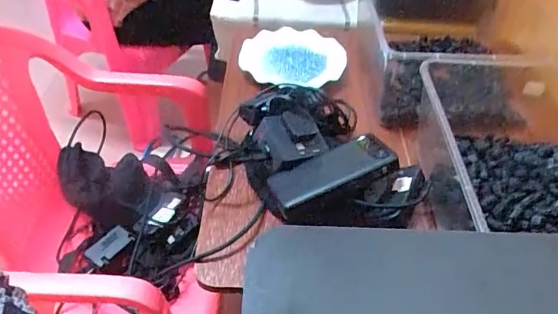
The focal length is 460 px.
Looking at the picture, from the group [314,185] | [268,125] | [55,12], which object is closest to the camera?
[314,185]

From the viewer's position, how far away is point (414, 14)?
1087 millimetres

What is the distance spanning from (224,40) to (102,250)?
0.544m

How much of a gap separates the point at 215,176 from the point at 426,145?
0.316m

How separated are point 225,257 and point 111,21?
91.6 centimetres

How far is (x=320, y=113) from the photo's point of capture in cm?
67.9

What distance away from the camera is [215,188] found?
62.6cm

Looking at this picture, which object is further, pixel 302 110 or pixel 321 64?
pixel 321 64

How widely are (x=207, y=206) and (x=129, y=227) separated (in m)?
0.261

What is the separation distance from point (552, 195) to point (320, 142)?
301mm

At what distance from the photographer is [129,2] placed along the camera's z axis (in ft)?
3.916

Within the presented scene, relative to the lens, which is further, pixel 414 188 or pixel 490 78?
pixel 490 78

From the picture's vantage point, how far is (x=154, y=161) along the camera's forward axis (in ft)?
2.972

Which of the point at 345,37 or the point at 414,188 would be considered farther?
the point at 345,37

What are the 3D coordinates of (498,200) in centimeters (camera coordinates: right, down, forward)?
(27.3, 5.4, 57.2)

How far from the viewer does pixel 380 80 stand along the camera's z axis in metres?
0.786

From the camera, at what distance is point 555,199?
57.8 cm

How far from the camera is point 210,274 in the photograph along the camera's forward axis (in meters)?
0.537

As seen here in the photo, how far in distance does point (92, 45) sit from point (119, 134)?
315 mm

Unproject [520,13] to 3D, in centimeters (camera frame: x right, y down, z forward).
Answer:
(51.5, -30.5, 97.8)

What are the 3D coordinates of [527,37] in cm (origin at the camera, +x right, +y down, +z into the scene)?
(59.2, -28.4, 109.3)

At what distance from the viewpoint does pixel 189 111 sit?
96.4 centimetres

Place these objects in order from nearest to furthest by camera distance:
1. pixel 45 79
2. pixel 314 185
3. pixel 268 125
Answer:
1. pixel 314 185
2. pixel 268 125
3. pixel 45 79
